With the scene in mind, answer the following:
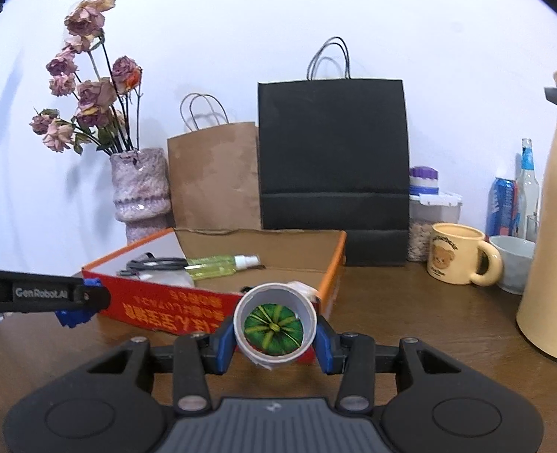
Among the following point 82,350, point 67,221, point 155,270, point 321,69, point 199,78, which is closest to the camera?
point 82,350

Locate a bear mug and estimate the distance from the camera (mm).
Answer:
[456,258], 353 mm

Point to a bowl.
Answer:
(515, 262)

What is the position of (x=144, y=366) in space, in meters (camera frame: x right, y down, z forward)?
(-0.042, 0.042, 0.070)

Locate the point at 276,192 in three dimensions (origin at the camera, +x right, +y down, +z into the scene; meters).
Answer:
(-0.004, -0.057, 0.470)

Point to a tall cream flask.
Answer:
(550, 227)

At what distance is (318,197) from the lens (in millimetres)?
457

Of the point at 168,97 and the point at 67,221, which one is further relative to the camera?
the point at 67,221

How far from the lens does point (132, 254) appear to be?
41.1 centimetres

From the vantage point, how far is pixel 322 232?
427 mm

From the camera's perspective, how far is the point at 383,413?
48 mm

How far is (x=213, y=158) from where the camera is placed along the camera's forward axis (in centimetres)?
52.7

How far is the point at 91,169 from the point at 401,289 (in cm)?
81.9

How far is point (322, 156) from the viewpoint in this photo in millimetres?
444

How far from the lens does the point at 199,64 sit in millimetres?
542

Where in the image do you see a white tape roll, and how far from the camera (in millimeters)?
[307,310], 126 millimeters

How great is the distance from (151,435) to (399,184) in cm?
46.1

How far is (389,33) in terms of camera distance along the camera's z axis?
0.455 meters

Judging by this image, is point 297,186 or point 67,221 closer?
point 297,186

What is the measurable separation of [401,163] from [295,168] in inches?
7.00

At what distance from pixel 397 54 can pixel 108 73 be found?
727 millimetres
